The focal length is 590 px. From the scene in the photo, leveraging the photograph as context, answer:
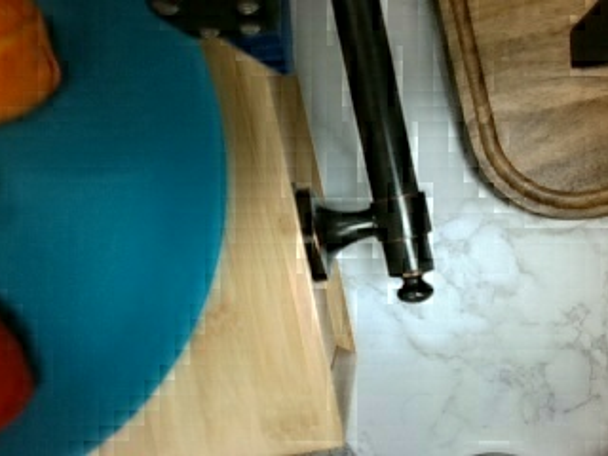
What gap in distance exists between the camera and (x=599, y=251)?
1.099 ft

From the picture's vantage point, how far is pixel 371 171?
263 mm

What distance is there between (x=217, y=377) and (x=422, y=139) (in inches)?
7.44

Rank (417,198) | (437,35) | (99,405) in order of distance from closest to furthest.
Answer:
(99,405) → (417,198) → (437,35)

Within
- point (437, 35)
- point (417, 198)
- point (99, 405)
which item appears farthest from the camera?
point (437, 35)

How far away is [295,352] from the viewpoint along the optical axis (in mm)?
227

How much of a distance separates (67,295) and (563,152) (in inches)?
10.20

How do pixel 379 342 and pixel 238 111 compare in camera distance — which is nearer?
pixel 238 111

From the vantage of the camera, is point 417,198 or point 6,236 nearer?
point 6,236

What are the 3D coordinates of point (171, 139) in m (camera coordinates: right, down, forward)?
(-0.048, -0.032, 0.213)

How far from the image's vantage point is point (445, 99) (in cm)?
34.0

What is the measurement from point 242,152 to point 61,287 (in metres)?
0.088

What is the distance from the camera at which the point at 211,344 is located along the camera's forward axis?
0.756 feet

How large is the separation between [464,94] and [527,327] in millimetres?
140

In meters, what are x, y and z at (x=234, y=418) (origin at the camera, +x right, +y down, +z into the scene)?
(-0.027, 0.075, 0.232)

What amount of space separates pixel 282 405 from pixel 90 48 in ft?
0.506

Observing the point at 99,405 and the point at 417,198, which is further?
the point at 417,198

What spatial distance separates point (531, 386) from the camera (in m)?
0.344

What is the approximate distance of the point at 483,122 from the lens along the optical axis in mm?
326

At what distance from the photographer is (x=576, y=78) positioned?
1.038ft

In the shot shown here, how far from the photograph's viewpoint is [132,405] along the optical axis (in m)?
0.216

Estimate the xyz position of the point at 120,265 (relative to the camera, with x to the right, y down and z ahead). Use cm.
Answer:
(-7.0, 1.4, 22.5)

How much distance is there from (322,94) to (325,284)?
0.116 meters
